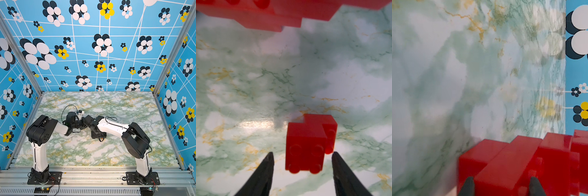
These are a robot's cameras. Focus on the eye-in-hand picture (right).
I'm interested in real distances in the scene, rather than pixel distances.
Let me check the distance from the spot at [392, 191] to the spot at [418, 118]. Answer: approximately 27 mm
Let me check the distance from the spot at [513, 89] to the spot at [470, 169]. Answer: approximately 102 mm
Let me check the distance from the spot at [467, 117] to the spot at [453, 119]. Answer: approximately 15 mm
